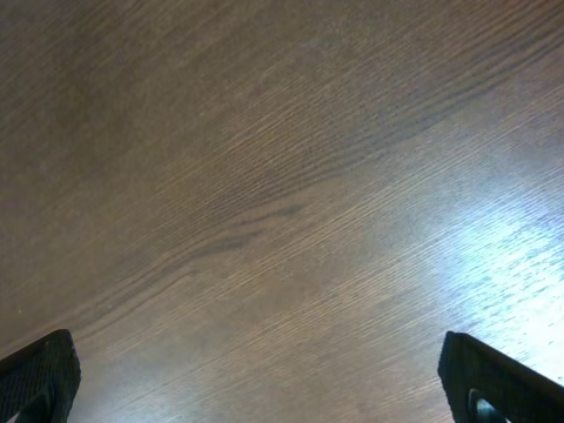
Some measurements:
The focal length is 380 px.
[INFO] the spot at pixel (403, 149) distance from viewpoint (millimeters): 280
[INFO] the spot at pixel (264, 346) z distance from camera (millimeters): 318
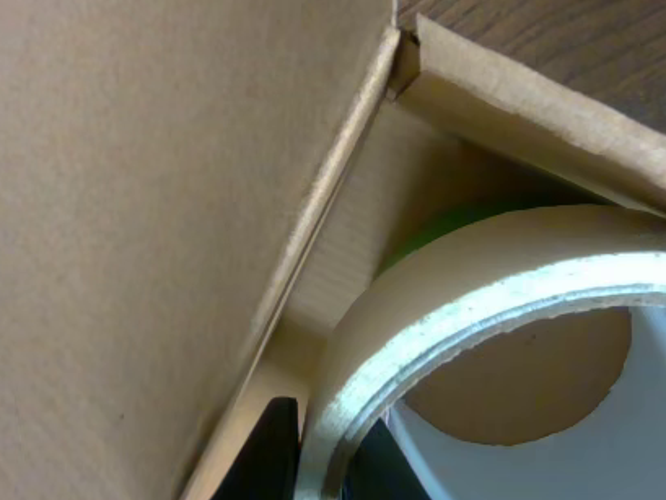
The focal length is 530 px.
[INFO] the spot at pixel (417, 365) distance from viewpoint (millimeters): 73
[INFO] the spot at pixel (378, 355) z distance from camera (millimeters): 73
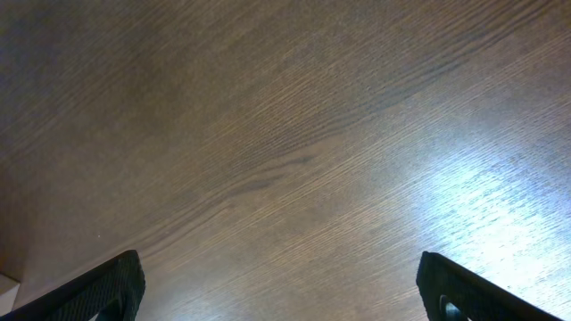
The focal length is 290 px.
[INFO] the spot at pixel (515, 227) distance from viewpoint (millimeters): 288
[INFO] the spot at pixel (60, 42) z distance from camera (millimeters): 287
